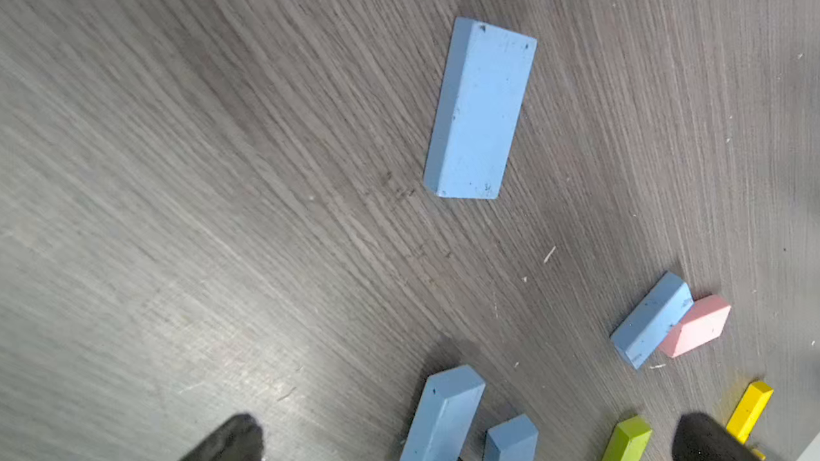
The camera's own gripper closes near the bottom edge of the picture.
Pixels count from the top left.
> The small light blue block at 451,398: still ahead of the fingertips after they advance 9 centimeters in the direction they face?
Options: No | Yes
No
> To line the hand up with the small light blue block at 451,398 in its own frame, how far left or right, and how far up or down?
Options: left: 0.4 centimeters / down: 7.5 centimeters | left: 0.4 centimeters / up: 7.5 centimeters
left: 0.4 centimeters / down: 7.5 centimeters
